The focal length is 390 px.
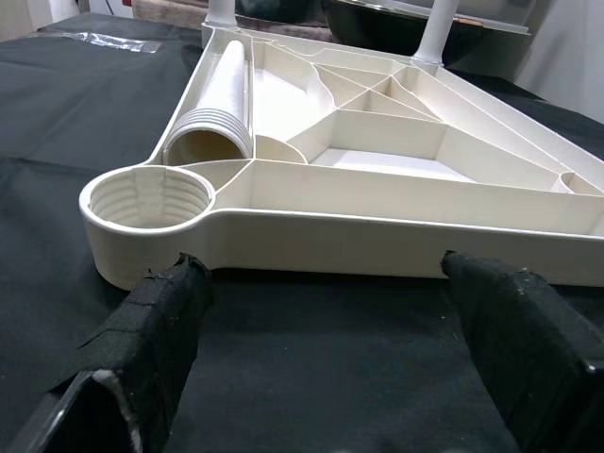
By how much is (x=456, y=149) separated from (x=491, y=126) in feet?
0.220

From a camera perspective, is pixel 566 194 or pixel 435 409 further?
pixel 566 194

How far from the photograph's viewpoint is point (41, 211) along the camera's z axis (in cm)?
20.3

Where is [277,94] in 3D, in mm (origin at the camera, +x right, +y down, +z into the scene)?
(-28, -140, 411)

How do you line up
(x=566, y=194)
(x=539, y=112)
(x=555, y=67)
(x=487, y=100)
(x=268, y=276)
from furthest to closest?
(x=555, y=67)
(x=539, y=112)
(x=487, y=100)
(x=566, y=194)
(x=268, y=276)

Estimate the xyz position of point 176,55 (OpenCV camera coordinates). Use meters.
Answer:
(-0.180, -0.242, 0.542)

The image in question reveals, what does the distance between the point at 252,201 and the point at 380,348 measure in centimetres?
9.9

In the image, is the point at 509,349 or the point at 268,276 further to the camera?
the point at 268,276

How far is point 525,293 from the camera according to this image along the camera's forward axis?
7.5 centimetres

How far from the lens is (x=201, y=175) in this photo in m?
0.189

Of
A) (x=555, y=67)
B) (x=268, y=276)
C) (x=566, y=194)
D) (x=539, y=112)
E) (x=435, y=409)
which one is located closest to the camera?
(x=435, y=409)

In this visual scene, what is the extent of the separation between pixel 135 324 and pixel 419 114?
0.333m

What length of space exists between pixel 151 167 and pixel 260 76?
0.323m

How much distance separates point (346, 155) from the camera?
12.50 inches

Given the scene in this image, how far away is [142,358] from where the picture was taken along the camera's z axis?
0.064m

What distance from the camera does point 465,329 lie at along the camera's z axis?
0.097 metres

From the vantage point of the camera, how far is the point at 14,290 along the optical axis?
0.506 ft

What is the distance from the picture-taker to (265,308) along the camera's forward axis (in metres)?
0.170

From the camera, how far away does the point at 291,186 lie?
20.6cm

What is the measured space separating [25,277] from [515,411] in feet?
0.595

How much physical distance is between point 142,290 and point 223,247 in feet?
0.295

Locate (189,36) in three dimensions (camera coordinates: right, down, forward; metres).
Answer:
(-0.196, -0.324, 0.652)

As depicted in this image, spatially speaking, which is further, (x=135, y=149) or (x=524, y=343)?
(x=135, y=149)
